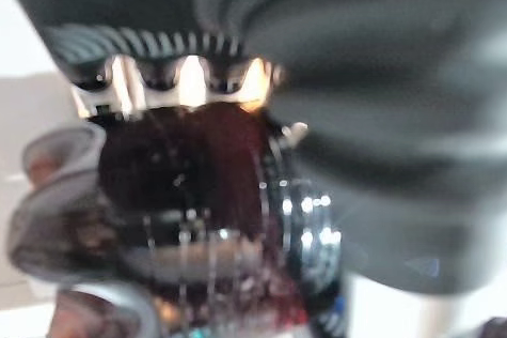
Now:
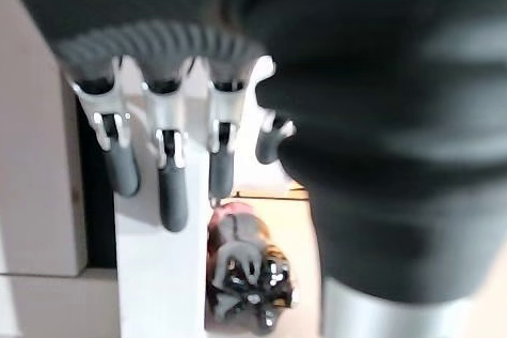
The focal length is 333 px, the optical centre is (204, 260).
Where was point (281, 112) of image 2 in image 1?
on the gripper
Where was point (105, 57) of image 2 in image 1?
on the gripper
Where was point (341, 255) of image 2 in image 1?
on the gripper
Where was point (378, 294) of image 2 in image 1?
on the gripper
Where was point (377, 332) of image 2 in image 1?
on the gripper
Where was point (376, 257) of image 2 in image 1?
on the gripper
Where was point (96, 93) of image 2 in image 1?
on the gripper
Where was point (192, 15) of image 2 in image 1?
on the gripper
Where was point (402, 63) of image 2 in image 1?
on the gripper
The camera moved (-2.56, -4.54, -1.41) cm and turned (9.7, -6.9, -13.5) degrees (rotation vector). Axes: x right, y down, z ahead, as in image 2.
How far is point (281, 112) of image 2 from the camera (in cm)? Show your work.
Match in image 1: it moves with the camera, so can't triangulate
Depth ≈ 6.4 cm
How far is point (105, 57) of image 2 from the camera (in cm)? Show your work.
Match in image 1: it moves with the camera, so can't triangulate
Depth ≈ 7.8 cm
